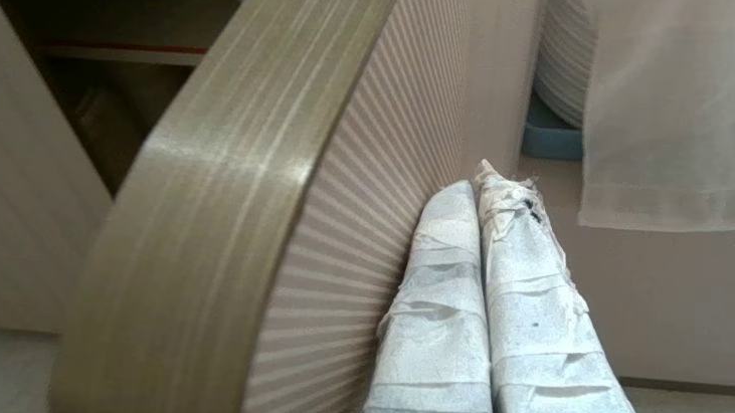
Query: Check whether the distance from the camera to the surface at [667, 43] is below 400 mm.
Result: No.
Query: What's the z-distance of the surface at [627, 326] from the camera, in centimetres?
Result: 80.5 cm.
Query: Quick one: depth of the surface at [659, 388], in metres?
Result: 0.950 m.
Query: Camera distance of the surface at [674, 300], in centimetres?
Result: 74.3 cm.
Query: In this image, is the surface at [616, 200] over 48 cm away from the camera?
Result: Yes.
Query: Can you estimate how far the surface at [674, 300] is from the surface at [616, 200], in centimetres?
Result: 19.4 cm.
